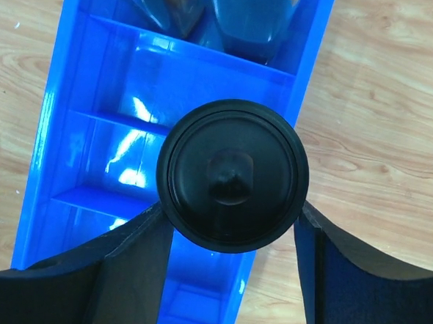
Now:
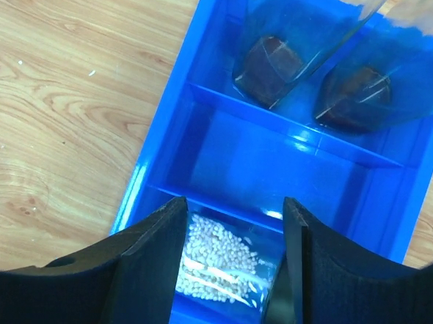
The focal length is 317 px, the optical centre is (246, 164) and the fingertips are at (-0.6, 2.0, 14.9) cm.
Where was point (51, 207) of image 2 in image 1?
[4, 149]
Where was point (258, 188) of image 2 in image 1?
[179, 108]
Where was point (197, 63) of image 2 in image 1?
out of view
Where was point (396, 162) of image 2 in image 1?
[286, 73]
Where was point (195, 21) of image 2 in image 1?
out of view
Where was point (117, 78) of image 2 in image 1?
[40, 29]
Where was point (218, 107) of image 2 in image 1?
[132, 38]
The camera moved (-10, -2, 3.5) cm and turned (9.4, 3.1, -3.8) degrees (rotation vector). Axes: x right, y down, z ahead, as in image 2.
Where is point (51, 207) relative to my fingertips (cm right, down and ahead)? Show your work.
Match in image 1: (4, 149)
Lens distortion: small
Without the rotation = (4, 149) rotated by (-9.4, -3.1, 3.8) degrees = (-25, 184)
Shift in x = -25 - 51 = -76 px
Pixels from centre = -25 - 246 = -271 px
Depth = (focal length * move right - pixels from centre * move ahead) / shift = (317 * (-10) - (-271) * 3.5) / (-76) = (-3170 - (-948.5)) / (-76) = -2221.5 / (-76) = 29.2 cm
Right of the camera ~ -18.2 cm
Down from the camera ~ 4.0 cm
Offset = (right, down, depth) - fingertips = (-18.2, 4.0, 29.2) - (-0.6, 2.0, 14.9) = (-17.6, 2.0, 14.3) cm
Between the fingers? no
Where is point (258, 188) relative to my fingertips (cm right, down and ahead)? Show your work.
Match in image 1: (179, 108)
Lens distortion: small
Without the rotation = (179, 108) rotated by (-9.4, -3.1, 3.8) degrees = (164, 155)
Shift in x = 164 - 258 = -94 px
Pixels from centre = 164 - 246 = -82 px
Depth = (focal length * move right - pixels from centre * move ahead) / shift = (317 * (-10) - (-82) * 3.5) / (-94) = (-3170 - (-287)) / (-94) = -2883 / (-94) = 30.7 cm
Right of the camera = (x - centre x) * depth / focal length = (258 - 246) * 30.7 / 317 = 1.2 cm
Down from the camera = (y - centre y) * depth / focal length = (188 - 164) * 30.7 / 317 = 2.3 cm
Offset = (right, down, depth) - fingertips = (1.2, 2.3, 30.7) - (-0.6, 2.0, 14.9) = (1.8, 0.3, 15.8) cm
Between the fingers? no
